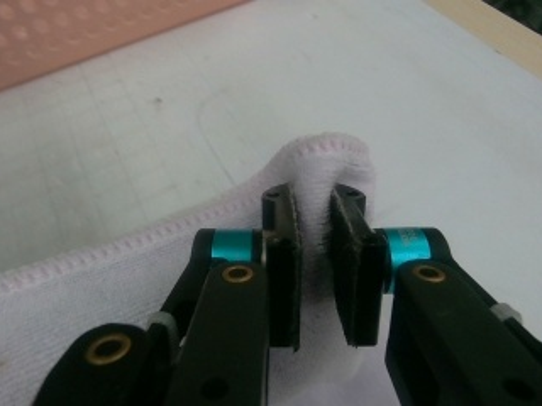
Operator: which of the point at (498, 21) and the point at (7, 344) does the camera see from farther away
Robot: The point at (498, 21)
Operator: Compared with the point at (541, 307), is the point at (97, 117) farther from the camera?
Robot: Yes
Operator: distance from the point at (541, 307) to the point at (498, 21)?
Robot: Around 26.6 cm
